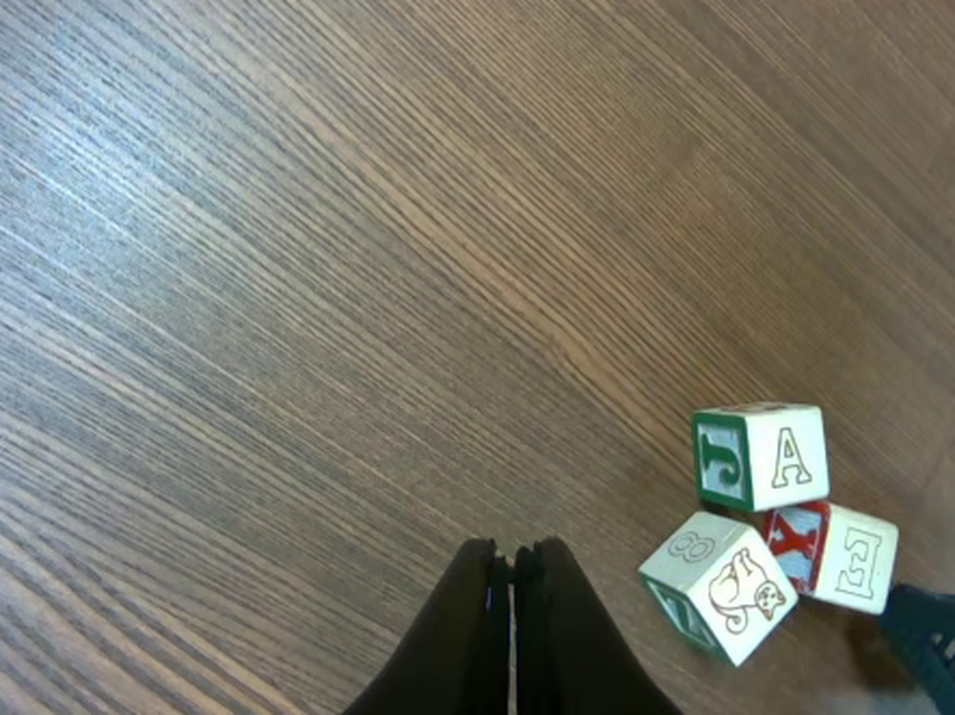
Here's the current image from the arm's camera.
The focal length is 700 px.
(1) Are my finger tips less than 4 inches off from the lettered cube at [835, 543]?
Solution: No.
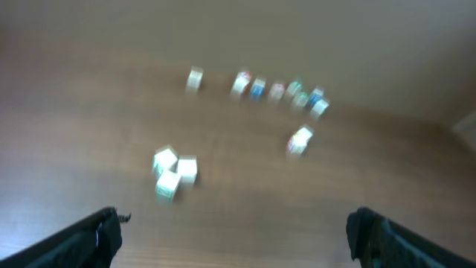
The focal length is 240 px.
(2) Are my finger tips less than 6 inches off from the cube at [187, 170]?
Solution: No.
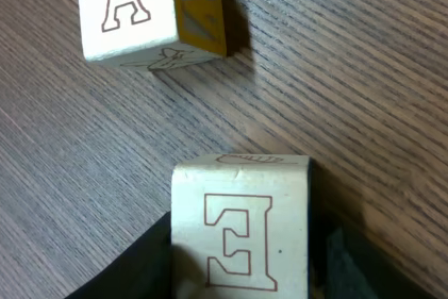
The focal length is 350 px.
(3) Are my finger tips less than 1 inch off from the cube at [151, 13]?
Solution: No.
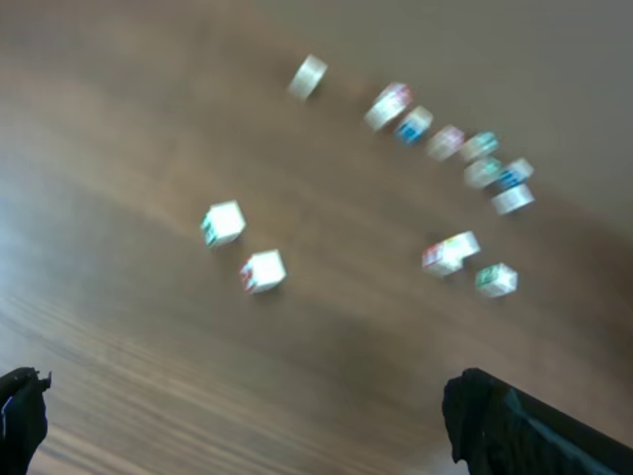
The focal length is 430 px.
(4) Are my finger tips less than 20 inches off from the cube at [263, 269]?
Solution: Yes.
